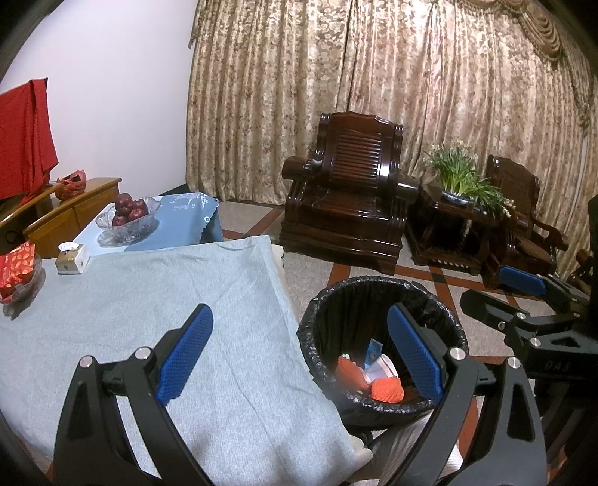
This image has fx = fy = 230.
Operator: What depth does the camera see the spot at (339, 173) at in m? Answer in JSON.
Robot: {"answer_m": 1.8}
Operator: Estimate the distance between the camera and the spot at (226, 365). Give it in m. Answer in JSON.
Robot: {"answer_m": 0.3}
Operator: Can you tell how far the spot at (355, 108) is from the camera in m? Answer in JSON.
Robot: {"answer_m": 1.7}
